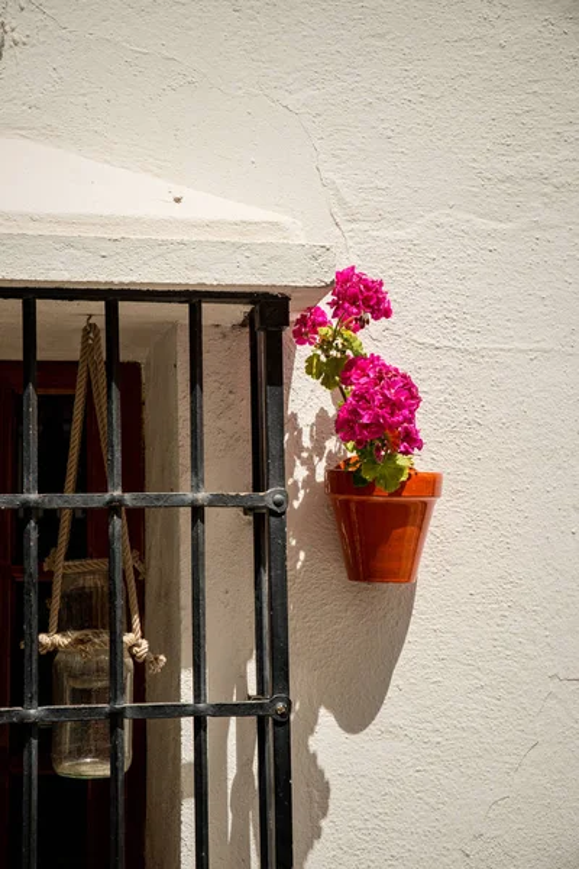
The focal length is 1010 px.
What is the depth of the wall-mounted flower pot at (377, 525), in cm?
207.2
